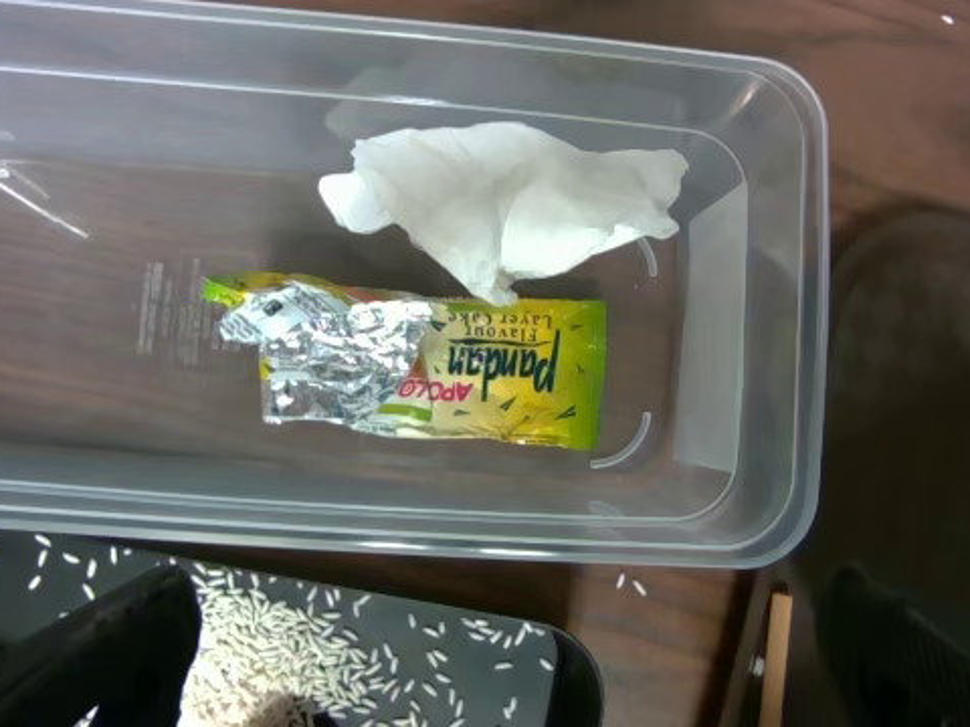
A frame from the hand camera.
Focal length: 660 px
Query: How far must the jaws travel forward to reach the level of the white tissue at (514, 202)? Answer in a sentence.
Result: The forward distance from the fingertips along the tool axis to the white tissue at (514, 202) is 13.7 centimeters.
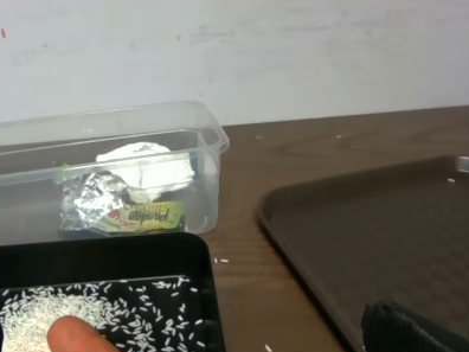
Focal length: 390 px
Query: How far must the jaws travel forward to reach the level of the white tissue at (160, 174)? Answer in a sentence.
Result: The forward distance from the fingertips along the tool axis to the white tissue at (160, 174) is 23.3 centimeters.
